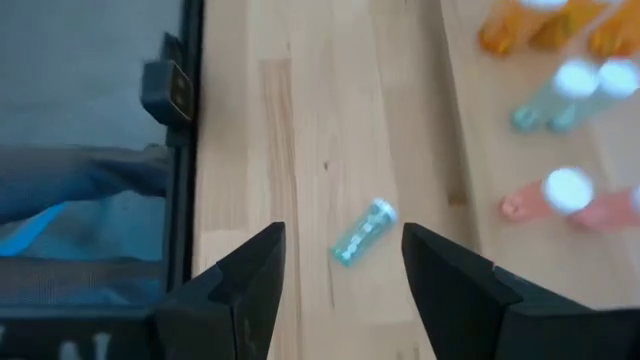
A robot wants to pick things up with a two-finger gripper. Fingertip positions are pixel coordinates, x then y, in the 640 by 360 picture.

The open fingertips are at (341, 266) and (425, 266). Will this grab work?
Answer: No

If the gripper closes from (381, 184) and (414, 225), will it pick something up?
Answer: No

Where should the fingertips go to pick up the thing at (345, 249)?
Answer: [[366, 194], [398, 237]]

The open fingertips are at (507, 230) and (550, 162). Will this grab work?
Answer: Yes

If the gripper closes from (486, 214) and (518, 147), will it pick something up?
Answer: No

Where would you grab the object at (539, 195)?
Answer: [[520, 169], [555, 233]]

